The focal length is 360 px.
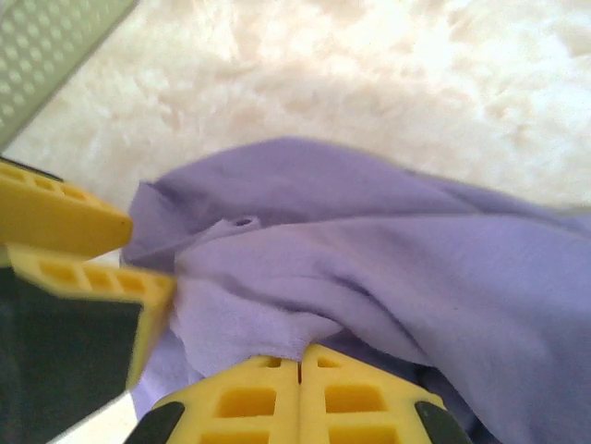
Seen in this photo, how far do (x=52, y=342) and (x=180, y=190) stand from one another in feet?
0.486

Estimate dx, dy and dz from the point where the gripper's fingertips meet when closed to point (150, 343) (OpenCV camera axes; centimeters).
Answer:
(-4.8, 0.3, 2.5)

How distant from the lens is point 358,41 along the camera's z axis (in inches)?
12.71

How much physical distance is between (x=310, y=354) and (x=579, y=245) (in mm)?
159

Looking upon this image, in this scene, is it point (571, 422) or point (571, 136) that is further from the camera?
point (571, 136)

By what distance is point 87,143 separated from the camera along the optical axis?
344mm

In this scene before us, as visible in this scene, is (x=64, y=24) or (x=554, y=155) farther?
(x=64, y=24)

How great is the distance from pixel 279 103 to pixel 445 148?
142 mm

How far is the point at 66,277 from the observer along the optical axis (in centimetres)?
10.2

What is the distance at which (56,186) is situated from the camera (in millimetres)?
154

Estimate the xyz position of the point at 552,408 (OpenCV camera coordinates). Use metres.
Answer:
(0.111, 0.079, 0.156)

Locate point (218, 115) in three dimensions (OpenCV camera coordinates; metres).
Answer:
(-0.069, -0.098, 0.322)

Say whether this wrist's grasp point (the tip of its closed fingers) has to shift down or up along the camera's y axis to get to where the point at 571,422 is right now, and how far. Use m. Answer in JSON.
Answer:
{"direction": "down", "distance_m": 0.048}

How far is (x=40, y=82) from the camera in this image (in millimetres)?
367

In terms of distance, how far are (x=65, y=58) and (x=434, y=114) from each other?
374mm

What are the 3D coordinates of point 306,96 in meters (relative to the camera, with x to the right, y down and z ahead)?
(0.009, -0.110, 0.310)

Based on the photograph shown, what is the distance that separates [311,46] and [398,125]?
121 mm

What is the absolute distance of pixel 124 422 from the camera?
0.758 ft

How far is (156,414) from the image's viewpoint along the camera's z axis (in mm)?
62

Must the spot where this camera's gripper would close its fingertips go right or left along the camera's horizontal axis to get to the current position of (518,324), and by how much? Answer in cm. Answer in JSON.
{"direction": "right", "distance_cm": 10.1}

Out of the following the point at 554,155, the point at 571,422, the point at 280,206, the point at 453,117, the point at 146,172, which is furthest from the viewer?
the point at 146,172

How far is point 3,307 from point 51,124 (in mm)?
363

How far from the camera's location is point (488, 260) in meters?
0.171

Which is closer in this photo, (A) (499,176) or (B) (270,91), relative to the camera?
(A) (499,176)

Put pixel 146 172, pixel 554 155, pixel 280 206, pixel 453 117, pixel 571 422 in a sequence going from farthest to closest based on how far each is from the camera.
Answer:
pixel 146 172 → pixel 453 117 → pixel 554 155 → pixel 280 206 → pixel 571 422

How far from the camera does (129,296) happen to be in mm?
109

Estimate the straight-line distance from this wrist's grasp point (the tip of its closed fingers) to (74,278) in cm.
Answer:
6.8
